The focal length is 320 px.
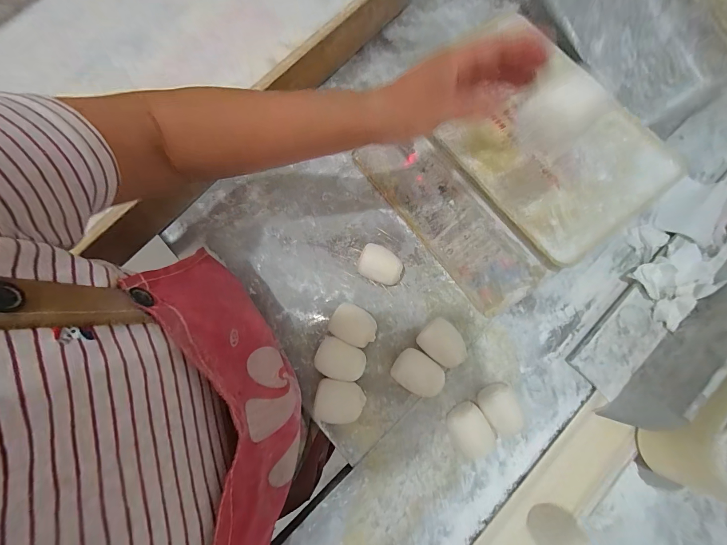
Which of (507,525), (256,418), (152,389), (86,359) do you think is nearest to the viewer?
(86,359)

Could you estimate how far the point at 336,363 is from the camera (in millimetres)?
416

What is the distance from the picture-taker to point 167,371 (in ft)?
0.809

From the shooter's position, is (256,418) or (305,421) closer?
(256,418)

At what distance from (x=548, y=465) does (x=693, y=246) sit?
37.8cm

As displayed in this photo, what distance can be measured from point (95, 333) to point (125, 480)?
0.097 metres

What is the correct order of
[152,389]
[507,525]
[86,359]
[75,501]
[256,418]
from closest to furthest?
[75,501], [86,359], [152,389], [256,418], [507,525]

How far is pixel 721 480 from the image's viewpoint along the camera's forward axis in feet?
1.123

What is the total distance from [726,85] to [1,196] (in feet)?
3.031

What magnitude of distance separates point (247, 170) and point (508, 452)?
47.7cm

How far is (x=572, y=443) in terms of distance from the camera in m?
0.427

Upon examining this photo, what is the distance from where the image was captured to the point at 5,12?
0.582m

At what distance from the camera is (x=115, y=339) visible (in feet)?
0.732

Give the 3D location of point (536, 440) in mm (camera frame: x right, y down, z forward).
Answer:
(233, 225, 428)

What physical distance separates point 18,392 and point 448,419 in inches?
16.26

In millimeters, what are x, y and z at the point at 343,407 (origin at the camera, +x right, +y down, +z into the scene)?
(-26, 173, 408)

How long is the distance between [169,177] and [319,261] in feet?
0.736

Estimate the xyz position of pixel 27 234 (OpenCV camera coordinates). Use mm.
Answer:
(-222, -26, 210)

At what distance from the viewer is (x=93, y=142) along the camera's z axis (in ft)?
0.766

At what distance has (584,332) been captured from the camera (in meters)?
0.458

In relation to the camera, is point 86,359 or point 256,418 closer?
point 86,359

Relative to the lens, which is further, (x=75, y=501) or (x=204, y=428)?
(x=204, y=428)

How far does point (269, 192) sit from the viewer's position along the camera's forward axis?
19.80 inches
